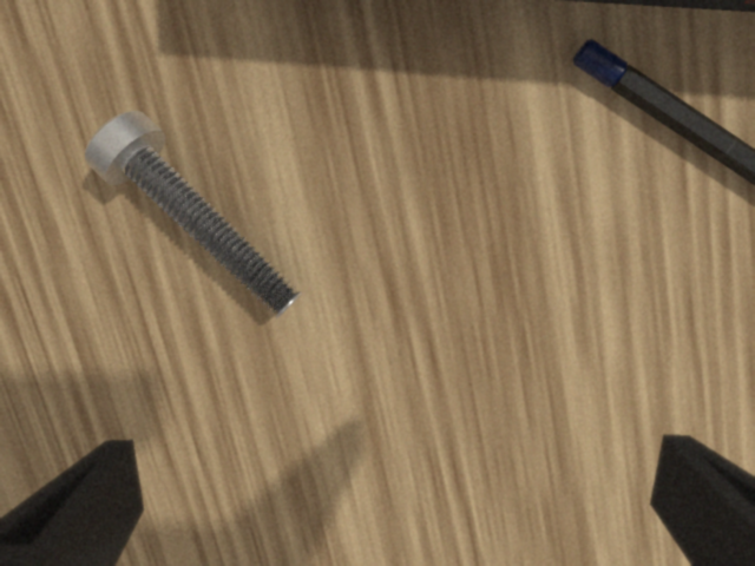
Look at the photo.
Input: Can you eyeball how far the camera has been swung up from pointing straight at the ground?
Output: 15 degrees.
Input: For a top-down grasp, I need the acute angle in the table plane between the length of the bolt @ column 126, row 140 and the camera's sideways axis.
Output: 44 degrees.
